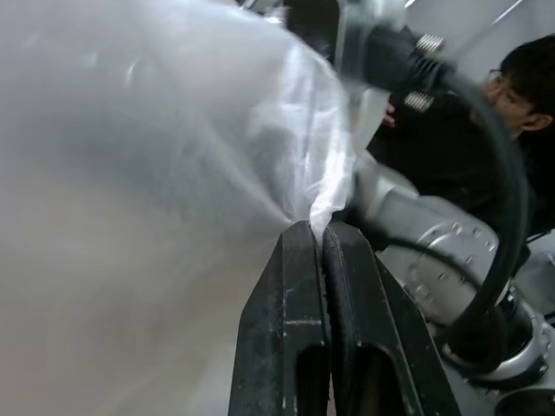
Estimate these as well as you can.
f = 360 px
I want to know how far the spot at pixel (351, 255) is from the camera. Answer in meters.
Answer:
Estimated at 0.07 meters.
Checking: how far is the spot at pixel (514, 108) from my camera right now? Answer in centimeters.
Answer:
The depth is 88 centimeters.
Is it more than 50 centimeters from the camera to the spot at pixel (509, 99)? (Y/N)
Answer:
Y
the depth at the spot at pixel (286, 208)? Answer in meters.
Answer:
Somewhere near 0.11 meters.
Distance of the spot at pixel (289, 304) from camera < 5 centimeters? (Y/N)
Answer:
N
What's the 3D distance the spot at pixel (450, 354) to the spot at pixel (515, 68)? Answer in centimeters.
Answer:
Approximately 92 centimeters.
